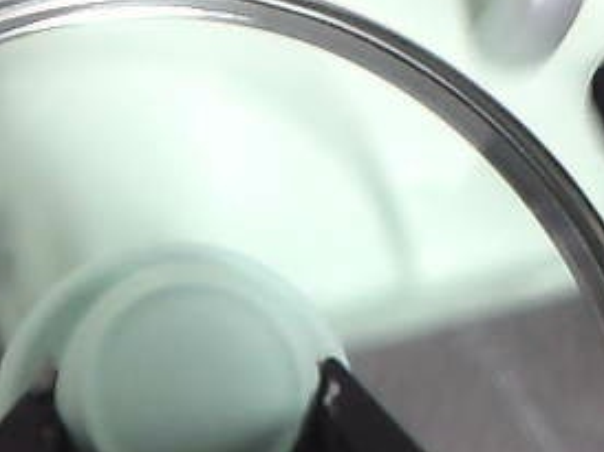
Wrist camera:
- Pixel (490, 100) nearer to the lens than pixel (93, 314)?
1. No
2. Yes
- 1. No
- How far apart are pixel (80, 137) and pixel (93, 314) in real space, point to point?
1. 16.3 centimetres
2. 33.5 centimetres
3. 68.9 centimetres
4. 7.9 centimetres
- 4. 7.9 centimetres
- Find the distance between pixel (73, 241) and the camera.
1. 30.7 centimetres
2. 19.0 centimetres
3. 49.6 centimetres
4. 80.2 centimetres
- 2. 19.0 centimetres
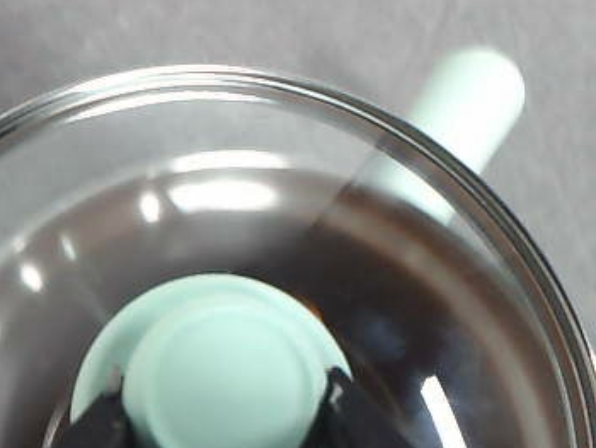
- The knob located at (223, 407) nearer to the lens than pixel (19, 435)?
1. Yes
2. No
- 1. Yes
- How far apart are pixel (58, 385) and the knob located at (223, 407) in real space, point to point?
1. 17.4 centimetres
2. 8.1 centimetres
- 2. 8.1 centimetres
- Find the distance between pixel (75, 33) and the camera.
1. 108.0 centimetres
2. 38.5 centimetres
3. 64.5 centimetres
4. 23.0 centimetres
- 2. 38.5 centimetres
